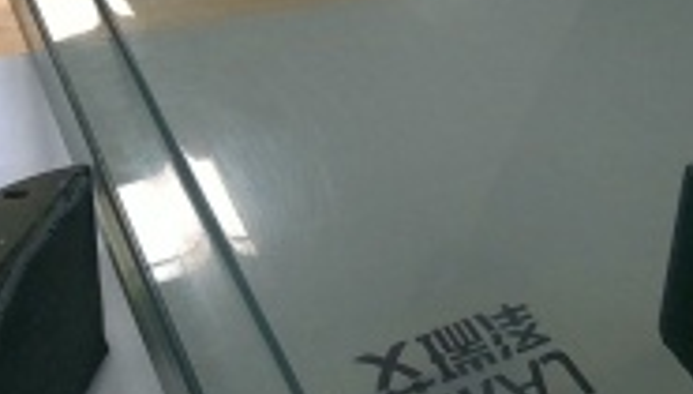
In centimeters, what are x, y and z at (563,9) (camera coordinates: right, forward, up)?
(4.4, 16.8, 3.8)

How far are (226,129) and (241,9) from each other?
3.1 cm

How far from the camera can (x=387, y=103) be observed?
140 millimetres

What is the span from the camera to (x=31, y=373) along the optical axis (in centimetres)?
7.4

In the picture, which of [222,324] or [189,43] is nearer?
[222,324]

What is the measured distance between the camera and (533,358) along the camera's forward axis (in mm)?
107

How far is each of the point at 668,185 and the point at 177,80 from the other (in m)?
0.083

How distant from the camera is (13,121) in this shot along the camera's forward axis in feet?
0.374

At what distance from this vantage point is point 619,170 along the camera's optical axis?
14.0cm

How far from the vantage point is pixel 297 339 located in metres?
0.102

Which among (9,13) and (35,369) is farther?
(9,13)

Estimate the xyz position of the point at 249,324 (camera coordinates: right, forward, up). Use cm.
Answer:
(-1.2, 10.2, -1.6)

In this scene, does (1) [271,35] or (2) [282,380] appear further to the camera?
(1) [271,35]

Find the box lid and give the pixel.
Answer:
[552, 193]

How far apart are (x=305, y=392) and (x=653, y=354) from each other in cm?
4.8

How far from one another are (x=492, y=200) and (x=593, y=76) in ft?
0.150

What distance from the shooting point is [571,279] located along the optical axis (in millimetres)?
119

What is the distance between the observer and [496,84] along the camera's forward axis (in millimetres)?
151
